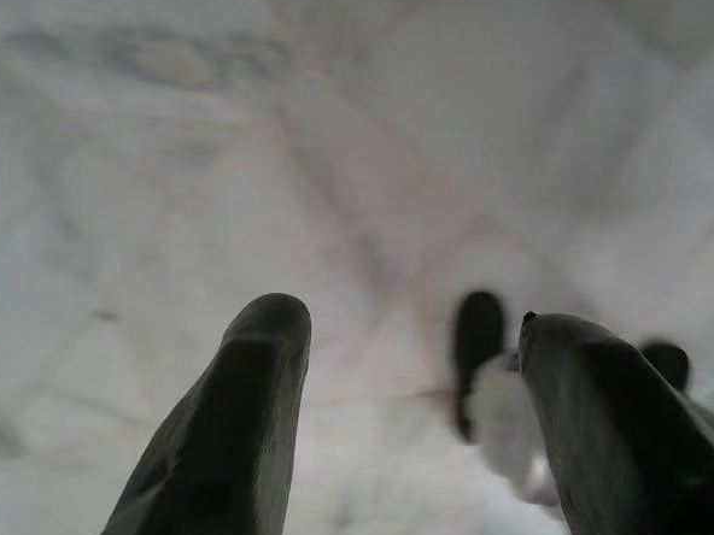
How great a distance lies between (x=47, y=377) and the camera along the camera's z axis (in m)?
0.843

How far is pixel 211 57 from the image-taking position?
71.6 centimetres

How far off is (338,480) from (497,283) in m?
0.347

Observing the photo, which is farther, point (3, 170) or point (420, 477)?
point (3, 170)

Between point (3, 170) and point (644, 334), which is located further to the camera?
point (3, 170)

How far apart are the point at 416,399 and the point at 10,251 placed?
76.2cm

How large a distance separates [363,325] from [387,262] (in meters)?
0.092

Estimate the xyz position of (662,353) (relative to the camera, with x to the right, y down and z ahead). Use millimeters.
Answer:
(402, 113, 621)

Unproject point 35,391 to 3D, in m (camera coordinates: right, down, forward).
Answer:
(-0.551, 0.212, 0.845)

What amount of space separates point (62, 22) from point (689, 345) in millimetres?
1132

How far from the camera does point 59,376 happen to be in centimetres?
83.9

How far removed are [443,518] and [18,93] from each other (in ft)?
3.311

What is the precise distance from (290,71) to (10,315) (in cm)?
65.3

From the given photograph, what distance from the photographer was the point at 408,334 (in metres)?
0.653

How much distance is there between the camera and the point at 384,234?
65.1 cm

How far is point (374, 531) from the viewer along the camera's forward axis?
669 millimetres

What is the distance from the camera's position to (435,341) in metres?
0.651

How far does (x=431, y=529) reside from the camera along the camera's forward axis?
2.182 ft

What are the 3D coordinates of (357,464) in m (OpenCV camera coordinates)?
(0.002, 0.271, 0.666)

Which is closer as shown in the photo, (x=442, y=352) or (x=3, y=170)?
(x=442, y=352)

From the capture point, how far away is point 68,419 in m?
0.833
